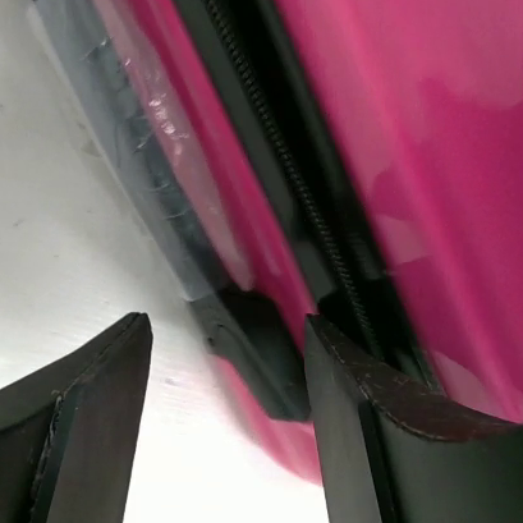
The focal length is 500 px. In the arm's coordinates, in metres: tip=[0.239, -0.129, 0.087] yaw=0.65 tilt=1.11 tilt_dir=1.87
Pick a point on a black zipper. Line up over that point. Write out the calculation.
Black zipper: at (298, 197)
Where the gripper would land: (128, 324)
Error right in the picture: about 0.018 m
Error up in the picture: about 0.038 m
Picture right, in the arm's axes = (cos(yaw), sin(yaw)) = (cos(0.65), sin(0.65)) = (0.796, 0.605)
Picture up, in the arm's axes = (-sin(yaw), cos(yaw)) = (-0.605, 0.796)
Move = error right * picture right + error up * picture up = 0.018 * (0.796, 0.605) + 0.038 * (-0.605, 0.796) = (-0.009, 0.041) m
Goal = tip + move = (0.239, -0.129) + (-0.009, 0.041) = (0.230, -0.088) m
Distance to move = sqrt((-0.009)^2 + 0.041^2) = 0.042 m
Lined up to begin with (within 0.02 m)? 0.042 >= 0.02, so no
